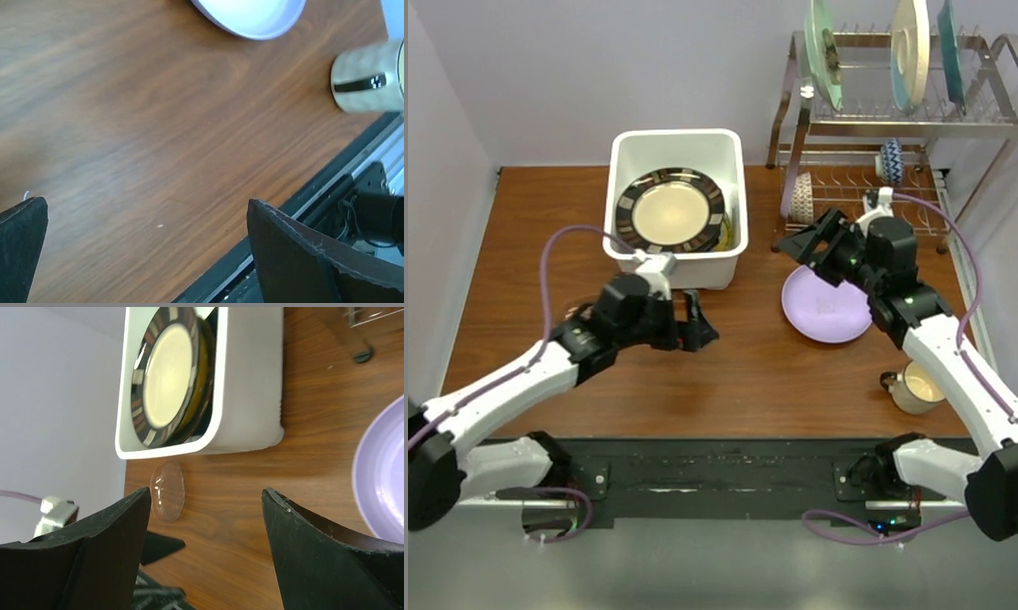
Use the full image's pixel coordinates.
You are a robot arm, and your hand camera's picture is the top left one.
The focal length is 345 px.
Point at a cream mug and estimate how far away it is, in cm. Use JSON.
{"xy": [380, 72], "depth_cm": 39.7}
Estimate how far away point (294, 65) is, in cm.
41.7
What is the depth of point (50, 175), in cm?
25.7
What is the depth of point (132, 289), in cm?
29.5
